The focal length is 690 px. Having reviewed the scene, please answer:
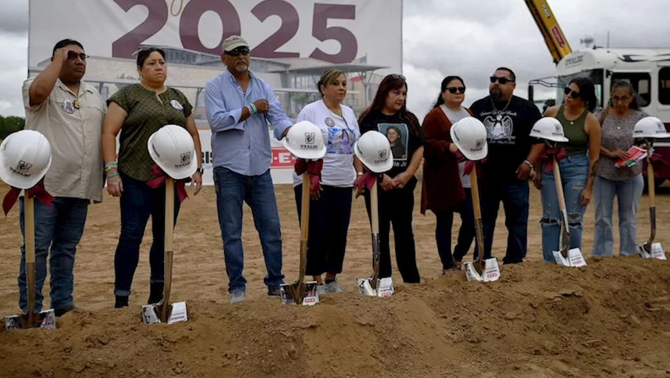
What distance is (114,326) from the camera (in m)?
3.81

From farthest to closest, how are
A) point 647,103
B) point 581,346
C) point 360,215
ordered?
point 647,103
point 360,215
point 581,346

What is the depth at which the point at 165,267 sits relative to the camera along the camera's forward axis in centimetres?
414

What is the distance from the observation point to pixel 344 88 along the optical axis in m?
5.30

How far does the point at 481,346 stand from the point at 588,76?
11.9 metres

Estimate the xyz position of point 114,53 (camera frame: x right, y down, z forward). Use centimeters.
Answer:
(-290, -178, 899)

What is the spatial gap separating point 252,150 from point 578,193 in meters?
2.99

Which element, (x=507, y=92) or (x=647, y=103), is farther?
(x=647, y=103)

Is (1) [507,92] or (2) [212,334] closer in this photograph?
(2) [212,334]

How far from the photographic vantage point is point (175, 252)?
8416 millimetres

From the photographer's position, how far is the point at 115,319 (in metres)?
3.91

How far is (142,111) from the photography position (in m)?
4.56

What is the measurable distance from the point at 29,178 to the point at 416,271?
304cm

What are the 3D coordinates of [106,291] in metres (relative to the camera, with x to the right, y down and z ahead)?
(-2.15, 0.96, 6.45)

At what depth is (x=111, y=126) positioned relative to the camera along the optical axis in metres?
4.46

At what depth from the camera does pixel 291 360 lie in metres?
3.82

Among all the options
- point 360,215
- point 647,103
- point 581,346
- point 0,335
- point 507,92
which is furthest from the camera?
point 647,103

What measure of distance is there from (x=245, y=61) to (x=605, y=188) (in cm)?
350

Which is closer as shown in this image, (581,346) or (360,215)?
(581,346)

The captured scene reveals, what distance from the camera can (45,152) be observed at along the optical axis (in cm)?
382

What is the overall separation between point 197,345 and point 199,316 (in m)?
0.30

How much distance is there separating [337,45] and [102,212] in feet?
17.2

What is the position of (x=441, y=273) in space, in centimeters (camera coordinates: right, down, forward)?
(111, 88, 718)
